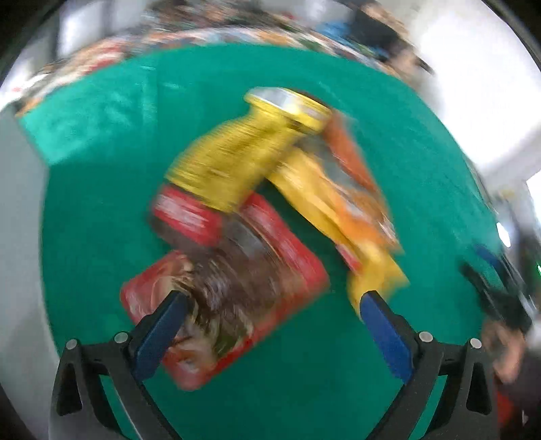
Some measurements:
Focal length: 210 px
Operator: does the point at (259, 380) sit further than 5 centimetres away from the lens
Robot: Yep.
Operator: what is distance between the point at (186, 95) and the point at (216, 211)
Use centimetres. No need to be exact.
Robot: 16 centimetres.
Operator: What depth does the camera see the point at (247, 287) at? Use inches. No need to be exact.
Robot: 4 inches.
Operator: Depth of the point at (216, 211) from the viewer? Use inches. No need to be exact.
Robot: 5 inches.
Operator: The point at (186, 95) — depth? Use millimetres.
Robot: 174 millimetres.
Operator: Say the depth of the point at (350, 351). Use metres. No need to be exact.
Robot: 0.12 metres.
